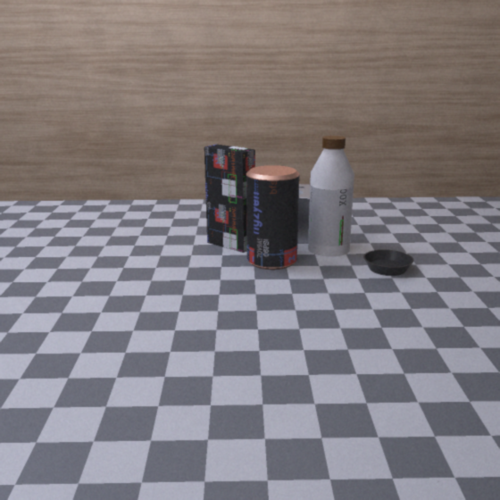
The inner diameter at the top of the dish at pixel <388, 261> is 5.9 cm.
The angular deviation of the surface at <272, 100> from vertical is 0°.
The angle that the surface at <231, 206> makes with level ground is 90°.
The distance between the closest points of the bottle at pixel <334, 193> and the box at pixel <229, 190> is 7.4 cm.
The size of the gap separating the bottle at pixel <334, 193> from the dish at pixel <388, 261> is 3.8 cm.
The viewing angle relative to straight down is 69°.
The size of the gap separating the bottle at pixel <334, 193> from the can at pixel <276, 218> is 3.1 cm.
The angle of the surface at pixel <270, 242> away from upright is 0°.
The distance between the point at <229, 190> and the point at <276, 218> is 9.9 cm.
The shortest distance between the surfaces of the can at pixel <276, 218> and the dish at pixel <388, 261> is 8.5 cm.
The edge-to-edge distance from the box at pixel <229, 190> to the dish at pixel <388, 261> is 15.4 cm.
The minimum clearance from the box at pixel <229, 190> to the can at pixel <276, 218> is 1.6 cm.
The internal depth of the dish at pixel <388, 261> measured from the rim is 1.1 cm.
